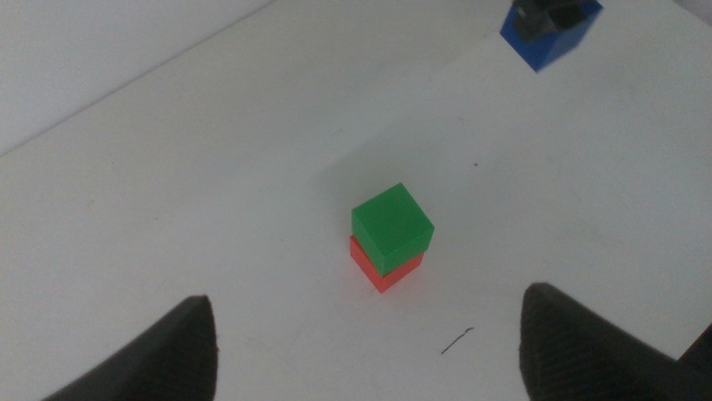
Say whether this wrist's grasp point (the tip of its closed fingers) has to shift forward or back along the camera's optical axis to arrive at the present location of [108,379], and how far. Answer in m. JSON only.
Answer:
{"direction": "back", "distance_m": 0.037}

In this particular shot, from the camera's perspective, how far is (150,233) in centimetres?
52.3

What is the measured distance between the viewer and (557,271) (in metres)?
0.49

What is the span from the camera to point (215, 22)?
62.3cm

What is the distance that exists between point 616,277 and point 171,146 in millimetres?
490

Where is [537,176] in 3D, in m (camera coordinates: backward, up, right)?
(-0.538, 0.026, 0.194)

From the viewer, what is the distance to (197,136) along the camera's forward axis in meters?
0.59

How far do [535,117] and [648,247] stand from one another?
0.18 metres

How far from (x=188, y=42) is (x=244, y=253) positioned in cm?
28.6

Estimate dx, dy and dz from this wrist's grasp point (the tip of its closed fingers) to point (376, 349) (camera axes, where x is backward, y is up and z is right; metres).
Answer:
(-0.339, -0.104, 0.015)

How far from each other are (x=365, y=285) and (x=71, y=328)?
27.9cm

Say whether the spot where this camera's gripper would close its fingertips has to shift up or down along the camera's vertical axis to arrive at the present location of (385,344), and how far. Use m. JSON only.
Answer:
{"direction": "down", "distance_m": 0.100}

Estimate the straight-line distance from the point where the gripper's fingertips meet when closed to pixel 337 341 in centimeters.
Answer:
35.7

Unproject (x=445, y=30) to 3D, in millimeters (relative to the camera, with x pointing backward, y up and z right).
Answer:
(-657, 221, 117)

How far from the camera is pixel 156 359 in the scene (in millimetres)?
90

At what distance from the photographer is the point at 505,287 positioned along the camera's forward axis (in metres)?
0.48

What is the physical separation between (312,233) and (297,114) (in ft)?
0.54

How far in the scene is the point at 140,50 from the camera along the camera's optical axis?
1.907 feet

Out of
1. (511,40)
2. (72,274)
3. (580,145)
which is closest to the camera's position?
(511,40)

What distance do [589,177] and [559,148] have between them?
45 millimetres

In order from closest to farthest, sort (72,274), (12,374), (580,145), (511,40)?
1. (511,40)
2. (12,374)
3. (72,274)
4. (580,145)

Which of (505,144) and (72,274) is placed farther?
(505,144)

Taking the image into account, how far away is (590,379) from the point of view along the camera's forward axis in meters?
0.09

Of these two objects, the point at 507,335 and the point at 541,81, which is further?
the point at 541,81

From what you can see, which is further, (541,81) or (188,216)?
(541,81)

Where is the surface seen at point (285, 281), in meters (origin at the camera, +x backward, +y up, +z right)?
(-0.493, -0.079, -0.069)

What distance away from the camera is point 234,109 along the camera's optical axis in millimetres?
610
